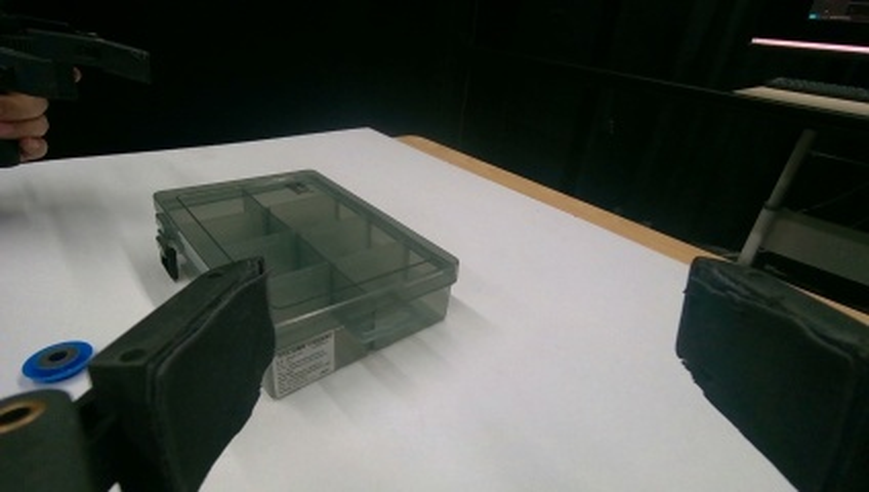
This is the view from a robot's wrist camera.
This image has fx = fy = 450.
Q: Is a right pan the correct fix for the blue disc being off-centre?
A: No
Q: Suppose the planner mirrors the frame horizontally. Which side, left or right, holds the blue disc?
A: Right
